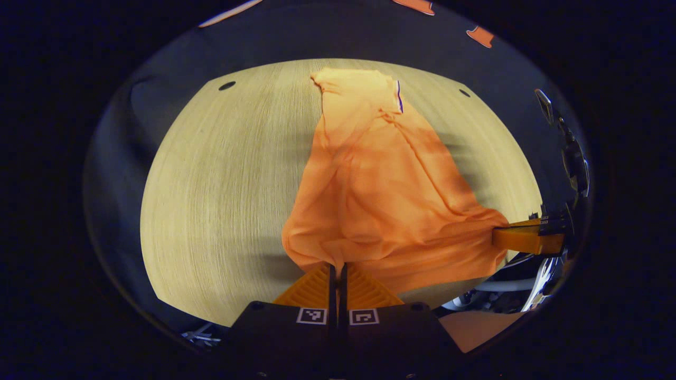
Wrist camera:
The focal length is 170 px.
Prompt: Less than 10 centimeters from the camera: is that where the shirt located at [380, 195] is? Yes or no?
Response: No.

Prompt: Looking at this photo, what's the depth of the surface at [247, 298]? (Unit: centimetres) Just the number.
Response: 15.3

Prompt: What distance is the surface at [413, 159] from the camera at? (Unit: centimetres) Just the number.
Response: 23.6

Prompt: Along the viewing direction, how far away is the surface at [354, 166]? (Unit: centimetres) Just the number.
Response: 22.4

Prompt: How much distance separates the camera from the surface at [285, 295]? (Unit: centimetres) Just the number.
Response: 9.0

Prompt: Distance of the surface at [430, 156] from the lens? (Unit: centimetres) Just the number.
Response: 24.3

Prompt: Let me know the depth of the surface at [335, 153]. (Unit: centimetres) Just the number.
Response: 23.3

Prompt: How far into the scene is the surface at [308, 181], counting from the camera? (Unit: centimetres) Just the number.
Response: 21.5

